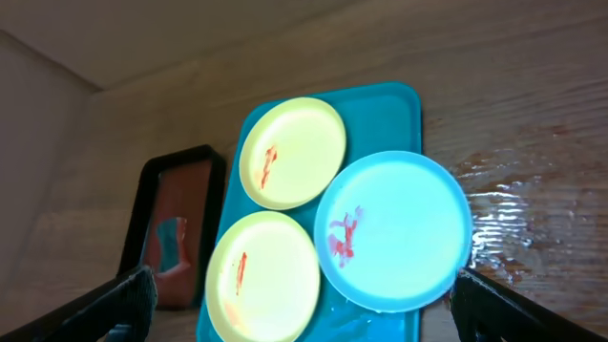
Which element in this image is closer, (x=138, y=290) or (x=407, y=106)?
(x=138, y=290)

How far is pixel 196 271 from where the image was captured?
19.42 inches

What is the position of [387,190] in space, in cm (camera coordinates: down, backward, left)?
(2.4, -38.8, -10.4)

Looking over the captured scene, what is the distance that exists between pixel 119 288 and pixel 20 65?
1028 millimetres

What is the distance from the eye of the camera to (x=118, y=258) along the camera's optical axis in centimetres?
60.1

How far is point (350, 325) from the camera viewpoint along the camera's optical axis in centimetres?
36.2

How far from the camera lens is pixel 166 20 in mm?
656

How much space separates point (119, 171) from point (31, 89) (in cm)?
37.8

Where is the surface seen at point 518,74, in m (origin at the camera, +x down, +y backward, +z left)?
(-0.120, -0.380, -0.265)

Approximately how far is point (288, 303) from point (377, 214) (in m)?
0.164

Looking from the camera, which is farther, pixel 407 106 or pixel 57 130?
pixel 57 130

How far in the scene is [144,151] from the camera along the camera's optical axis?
699 millimetres

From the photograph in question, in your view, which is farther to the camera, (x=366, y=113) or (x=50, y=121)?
(x=50, y=121)

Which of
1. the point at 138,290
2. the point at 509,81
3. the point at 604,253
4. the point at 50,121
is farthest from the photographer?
the point at 50,121

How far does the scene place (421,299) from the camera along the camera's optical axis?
0.332 m

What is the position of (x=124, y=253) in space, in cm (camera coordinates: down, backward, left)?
(14.7, -54.7, 32.1)

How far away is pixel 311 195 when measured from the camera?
0.440m

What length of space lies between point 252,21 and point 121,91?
48.3 centimetres

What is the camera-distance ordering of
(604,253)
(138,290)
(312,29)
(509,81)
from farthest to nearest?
(312,29)
(509,81)
(604,253)
(138,290)

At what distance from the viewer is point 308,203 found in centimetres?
44.6

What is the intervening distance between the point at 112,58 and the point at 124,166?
0.988 feet

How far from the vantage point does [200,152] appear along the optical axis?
565 mm

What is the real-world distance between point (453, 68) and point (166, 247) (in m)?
0.542
